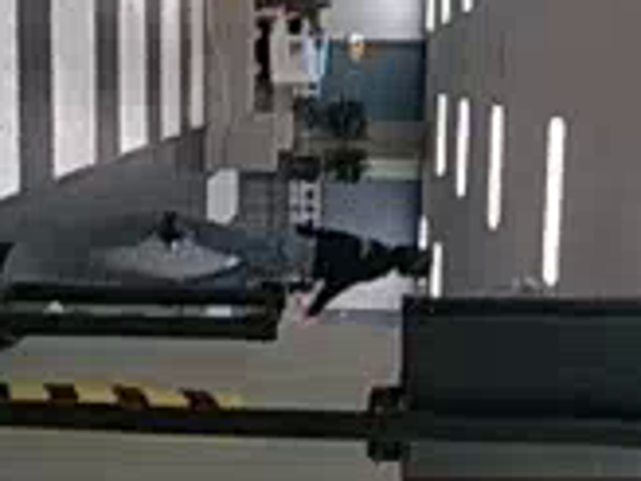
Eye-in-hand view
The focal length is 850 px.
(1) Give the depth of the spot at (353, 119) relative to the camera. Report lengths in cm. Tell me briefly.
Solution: The camera is separated from the spot at (353, 119) by 1300.3 cm.
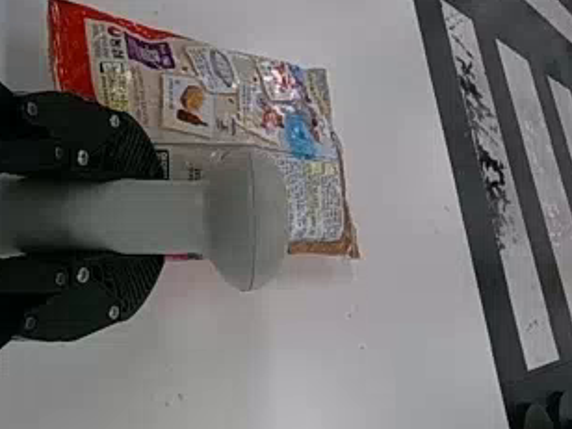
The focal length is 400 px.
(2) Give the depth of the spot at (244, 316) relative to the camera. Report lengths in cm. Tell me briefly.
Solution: The camera is separated from the spot at (244, 316) by 28.6 cm.
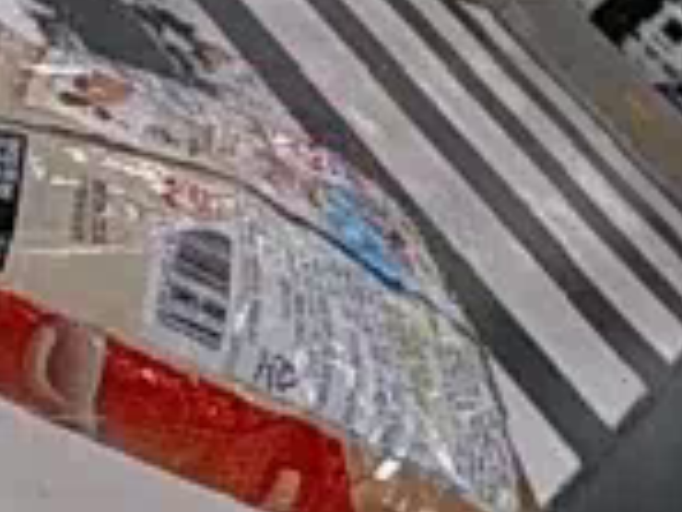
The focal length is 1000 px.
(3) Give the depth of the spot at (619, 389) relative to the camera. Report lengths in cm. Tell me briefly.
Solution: The camera is separated from the spot at (619, 389) by 326.6 cm.
